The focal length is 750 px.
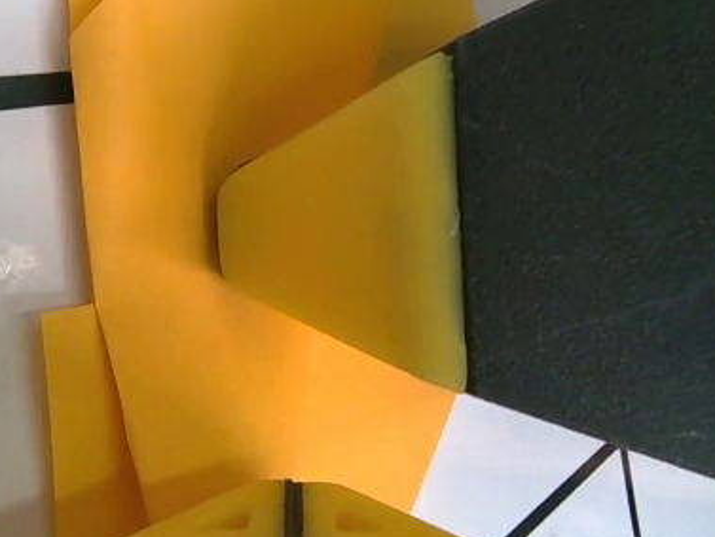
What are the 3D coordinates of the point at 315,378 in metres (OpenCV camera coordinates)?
(-0.007, 0.017, 0.117)

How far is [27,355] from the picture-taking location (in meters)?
0.085

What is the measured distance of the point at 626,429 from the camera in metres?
0.077

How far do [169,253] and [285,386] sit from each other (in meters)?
0.028

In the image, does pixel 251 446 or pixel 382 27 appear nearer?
pixel 251 446

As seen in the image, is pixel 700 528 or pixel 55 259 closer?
pixel 55 259

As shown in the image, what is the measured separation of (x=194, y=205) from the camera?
0.101 m

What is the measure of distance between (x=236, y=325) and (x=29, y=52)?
0.045m

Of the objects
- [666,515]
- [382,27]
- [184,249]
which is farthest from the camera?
[666,515]

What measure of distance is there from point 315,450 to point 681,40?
7.6 cm

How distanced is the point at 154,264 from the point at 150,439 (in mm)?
23

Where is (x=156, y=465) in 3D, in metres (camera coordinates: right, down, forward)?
(-0.026, 0.026, 0.096)

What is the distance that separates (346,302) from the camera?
8.6 centimetres

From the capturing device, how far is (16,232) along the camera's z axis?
85 mm

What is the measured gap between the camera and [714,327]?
74 millimetres

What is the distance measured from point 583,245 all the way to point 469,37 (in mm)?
24

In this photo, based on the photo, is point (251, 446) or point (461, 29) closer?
point (251, 446)

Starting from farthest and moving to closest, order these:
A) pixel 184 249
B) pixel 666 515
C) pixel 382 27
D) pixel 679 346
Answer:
pixel 666 515
pixel 382 27
pixel 184 249
pixel 679 346

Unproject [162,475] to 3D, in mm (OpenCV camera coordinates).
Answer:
(-25, 27, 96)

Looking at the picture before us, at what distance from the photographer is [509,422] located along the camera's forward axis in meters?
0.162

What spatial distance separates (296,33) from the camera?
0.118 meters

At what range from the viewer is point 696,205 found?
0.074 meters

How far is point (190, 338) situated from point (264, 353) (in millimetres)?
13
